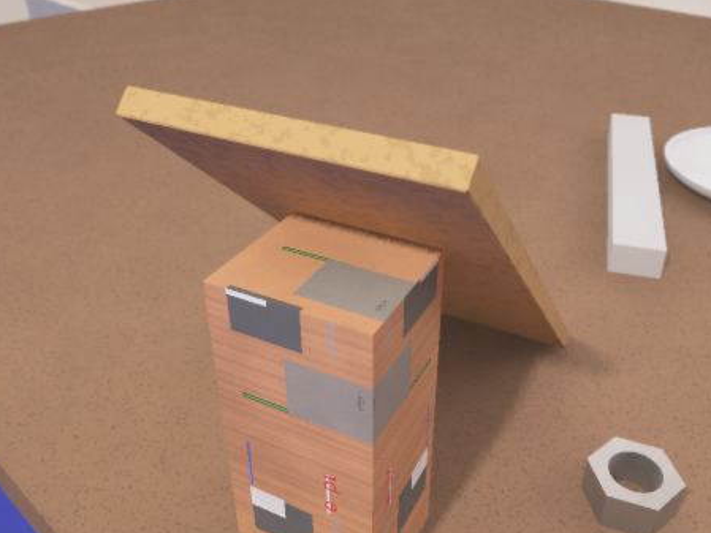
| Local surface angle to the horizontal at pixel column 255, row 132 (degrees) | 46 |
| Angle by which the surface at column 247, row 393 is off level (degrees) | 90 |
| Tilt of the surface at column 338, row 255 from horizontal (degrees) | 0 |
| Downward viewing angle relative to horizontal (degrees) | 32 |
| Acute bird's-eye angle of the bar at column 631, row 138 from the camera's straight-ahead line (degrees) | 18 |
